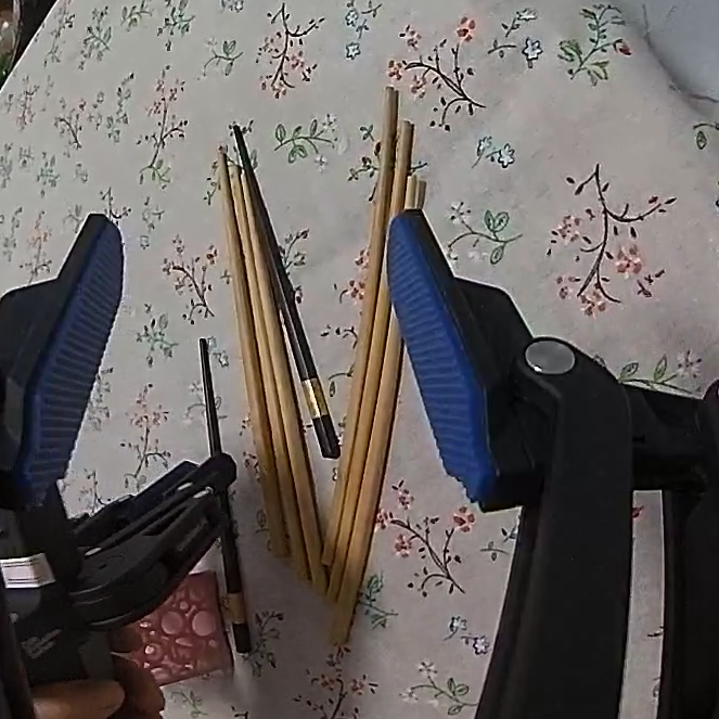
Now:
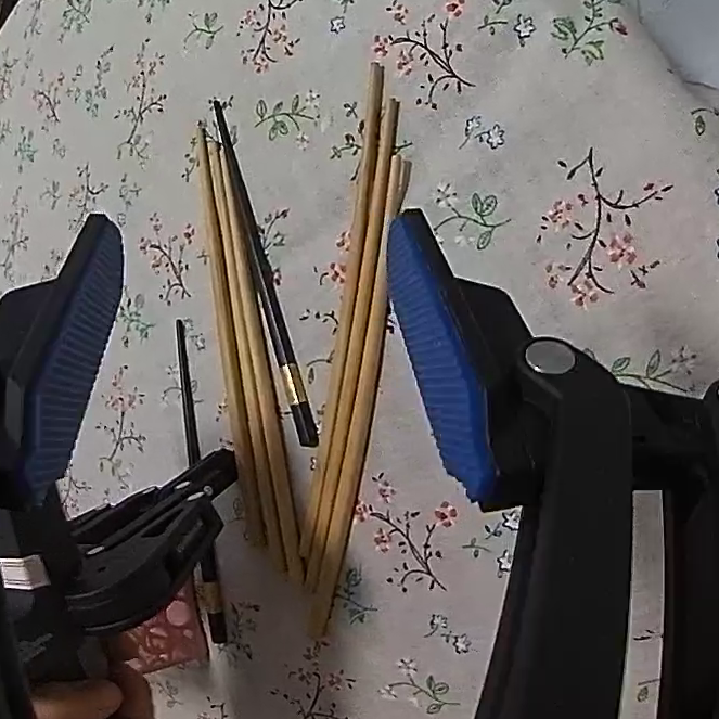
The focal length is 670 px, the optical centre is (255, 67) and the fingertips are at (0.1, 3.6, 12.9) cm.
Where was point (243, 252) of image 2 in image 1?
[264, 271]
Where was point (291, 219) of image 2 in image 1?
[311, 239]
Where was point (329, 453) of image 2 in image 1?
[350, 463]
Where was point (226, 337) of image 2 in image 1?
[249, 354]
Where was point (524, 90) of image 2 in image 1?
[533, 110]
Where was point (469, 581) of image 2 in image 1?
[487, 584]
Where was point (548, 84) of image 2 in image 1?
[555, 104]
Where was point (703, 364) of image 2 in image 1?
[707, 368]
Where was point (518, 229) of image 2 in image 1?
[529, 244]
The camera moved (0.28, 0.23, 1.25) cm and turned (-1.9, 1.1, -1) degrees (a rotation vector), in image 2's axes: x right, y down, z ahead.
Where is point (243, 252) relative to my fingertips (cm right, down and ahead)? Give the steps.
Match in image 1: (264, 271)
Lens distortion: small
With the camera's turn undone = (264, 271) rotated by (1.9, -1.1, 1) degrees = (248, 247)
Disparity in x = 248 − 243 = 5 px, too small to triangulate
Depth ≈ 34.6 cm
Right of the camera ≈ -0.7 cm
Down from the camera ≈ 9.8 cm
Offset = (right, down, depth) − fingertips = (-0.7, 9.8, 34.6) − (0.1, 3.6, 12.9) = (-0.8, 6.2, 21.7) cm
Would closing now pinch that exact spot? no
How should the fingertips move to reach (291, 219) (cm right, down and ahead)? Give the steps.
Match in image 1: (311, 239)
Lens distortion: small
With the camera's turn undone = (311, 239) rotated by (1.9, -1.1, 1) degrees = (295, 216)
Disparity in x = 295 − 291 = 4 px, too small to triangulate
Depth ≈ 33.2 cm
Right of the camera ≈ 1.8 cm
Down from the camera ≈ 7.7 cm
Offset = (right, down, depth) − fingertips = (1.8, 7.7, 33.2) − (0.1, 3.6, 12.9) = (1.7, 4.1, 20.3) cm
Would closing now pinch that exact spot? no
